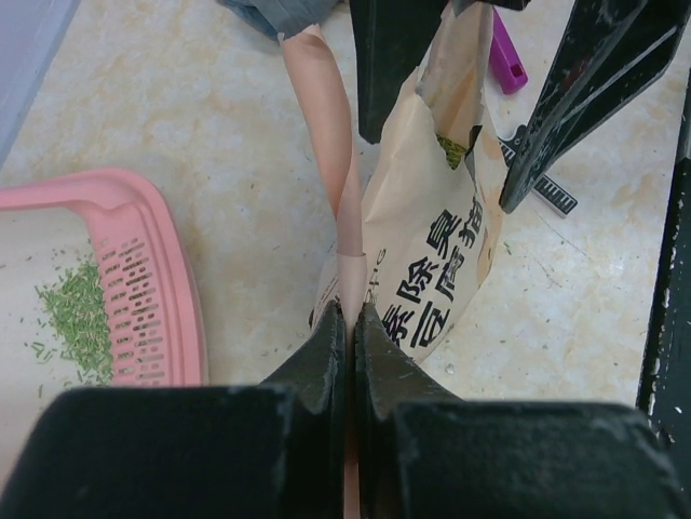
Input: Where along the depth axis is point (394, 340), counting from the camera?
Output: 19.4 cm
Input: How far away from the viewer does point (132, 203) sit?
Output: 34.6 cm
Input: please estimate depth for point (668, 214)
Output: 40.6 cm
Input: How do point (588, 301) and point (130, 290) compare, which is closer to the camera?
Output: Point (130, 290)
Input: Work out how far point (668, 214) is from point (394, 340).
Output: 36.8 cm
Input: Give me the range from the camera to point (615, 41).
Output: 11.9 cm
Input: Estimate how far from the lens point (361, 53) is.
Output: 17.7 cm
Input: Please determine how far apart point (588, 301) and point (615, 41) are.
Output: 32.8 cm
